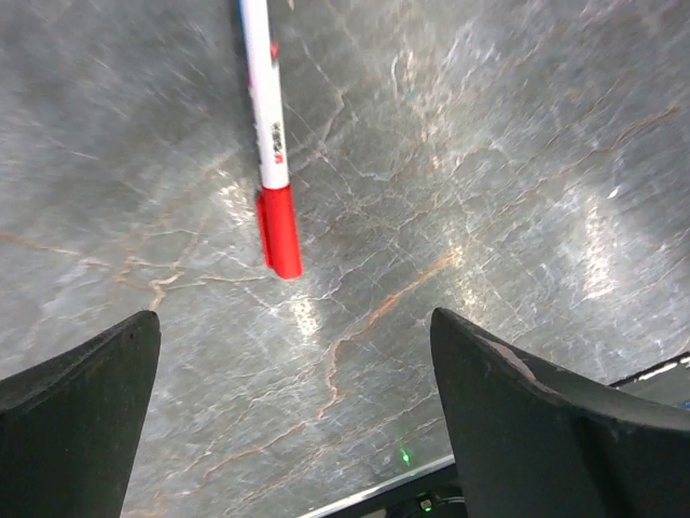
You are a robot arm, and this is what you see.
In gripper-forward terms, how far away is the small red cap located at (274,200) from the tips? 0.05 m ahead.
